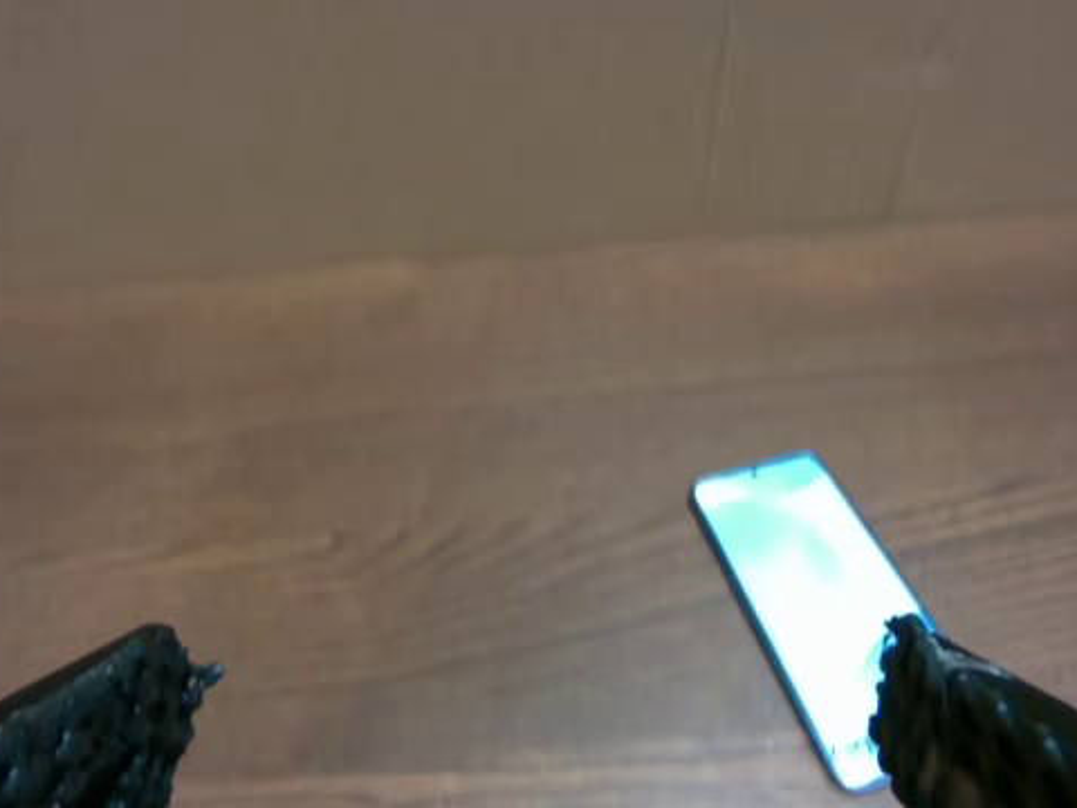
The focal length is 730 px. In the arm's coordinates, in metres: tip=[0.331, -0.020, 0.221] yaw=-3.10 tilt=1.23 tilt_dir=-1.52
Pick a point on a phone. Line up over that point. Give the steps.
Phone: pixel (822, 591)
Going straight down, the gripper lands: below the image
Gap right in the image ≈ 0.125 m
Gap up in the image ≈ 0.132 m
Image right, in the arm's axes = (cos(yaw), sin(yaw)) = (cos(-3.10), sin(-3.10)) = (-0.999, -0.042)
Image up, in the arm's axes = (-sin(yaw), cos(yaw)) = (0.042, -0.999)
Move = gap right × image right + gap up × image up = 0.125 × (-0.999, -0.042) + 0.132 × (0.042, -0.999) = (-0.119, -0.137) m
Goal = tip + move = (0.331, -0.020) + (-0.119, -0.137) = (0.212, -0.157) m
Distance to move = √((-0.119)² + (-0.137)²) = 0.181 m
Already lined up (within 0.02 m)? 0.181 ≥ 0.02, so no
